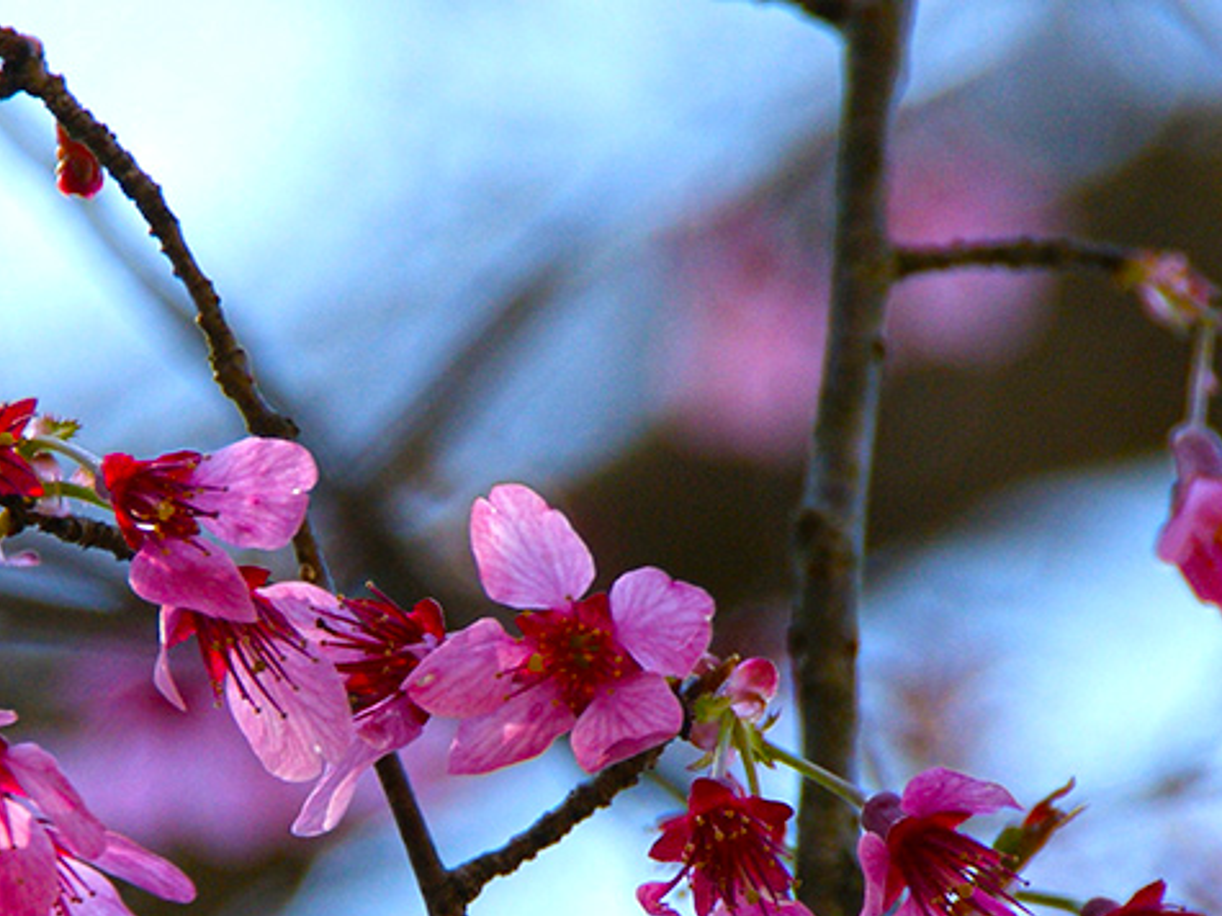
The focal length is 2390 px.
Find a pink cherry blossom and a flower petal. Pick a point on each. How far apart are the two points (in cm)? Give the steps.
Pink cherry blossom: pixel (562, 647), depth ≈ 21.5 cm
Flower petal: pixel (528, 551), depth ≈ 21.9 cm
Difference across the image ≈ 0.9 cm
Depth difference = 21.9 - 21.5 = 0.4 cm
Total distance = sqrt(difference across the image^2 + depth difference^2) = sqrt(0.9^2 + 0.4^2) = 1.0 cm
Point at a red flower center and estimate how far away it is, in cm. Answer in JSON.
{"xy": [574, 649], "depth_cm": 21.4}
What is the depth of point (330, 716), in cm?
21.6
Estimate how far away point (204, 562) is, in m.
0.21
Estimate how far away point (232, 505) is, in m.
0.21
